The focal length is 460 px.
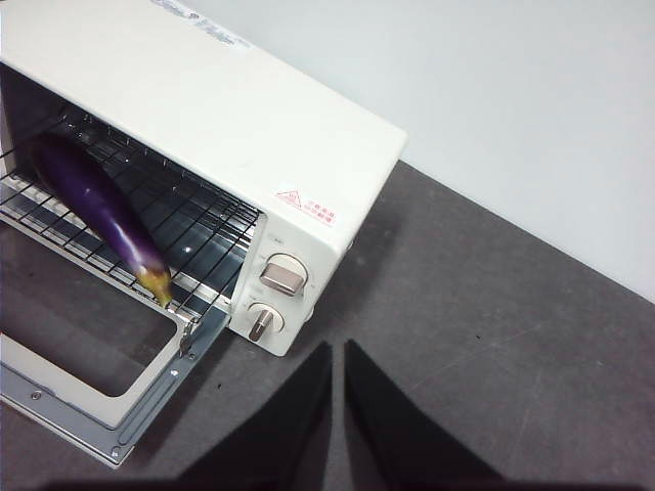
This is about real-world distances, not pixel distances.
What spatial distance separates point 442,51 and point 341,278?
0.38 meters

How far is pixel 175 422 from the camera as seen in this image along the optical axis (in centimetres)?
42.2

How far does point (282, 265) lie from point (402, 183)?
455mm

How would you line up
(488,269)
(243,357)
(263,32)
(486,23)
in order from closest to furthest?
1. (243,357)
2. (486,23)
3. (488,269)
4. (263,32)

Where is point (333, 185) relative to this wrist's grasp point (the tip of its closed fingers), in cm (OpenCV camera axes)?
(-0.3, -7.9, 26.6)

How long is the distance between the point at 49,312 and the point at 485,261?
1.921 ft

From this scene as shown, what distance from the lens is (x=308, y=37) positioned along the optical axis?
754 millimetres

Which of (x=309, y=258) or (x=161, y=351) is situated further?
(x=161, y=351)

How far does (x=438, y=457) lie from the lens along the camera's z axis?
0.226 feet

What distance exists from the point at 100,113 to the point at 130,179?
0.523ft

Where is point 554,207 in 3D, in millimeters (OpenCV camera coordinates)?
(369, -63, 784)

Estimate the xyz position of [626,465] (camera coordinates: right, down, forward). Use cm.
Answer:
(35.9, 27.4, 56.8)

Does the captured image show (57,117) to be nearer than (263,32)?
Yes

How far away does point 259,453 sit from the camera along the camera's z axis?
0.07m

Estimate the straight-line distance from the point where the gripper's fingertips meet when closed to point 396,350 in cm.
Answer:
45.4

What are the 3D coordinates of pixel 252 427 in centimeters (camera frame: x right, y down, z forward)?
(-1.4, 3.1, 7.8)

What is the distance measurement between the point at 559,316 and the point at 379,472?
0.72 metres

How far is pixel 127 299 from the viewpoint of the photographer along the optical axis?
1.581 ft

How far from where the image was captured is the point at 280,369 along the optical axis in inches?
19.36

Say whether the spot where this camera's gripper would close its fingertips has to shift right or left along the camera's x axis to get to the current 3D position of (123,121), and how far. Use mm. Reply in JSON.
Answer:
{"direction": "left", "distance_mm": 160}

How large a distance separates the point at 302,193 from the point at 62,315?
273 millimetres

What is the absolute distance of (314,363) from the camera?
0.10m

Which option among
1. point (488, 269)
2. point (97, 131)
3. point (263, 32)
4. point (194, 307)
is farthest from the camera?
point (263, 32)

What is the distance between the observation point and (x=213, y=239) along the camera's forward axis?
469mm

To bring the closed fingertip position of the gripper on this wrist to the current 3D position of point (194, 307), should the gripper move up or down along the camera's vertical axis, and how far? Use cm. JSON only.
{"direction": "down", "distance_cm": 3.2}

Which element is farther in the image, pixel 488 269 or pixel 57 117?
pixel 488 269

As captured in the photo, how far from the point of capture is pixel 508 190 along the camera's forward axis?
31.30 inches
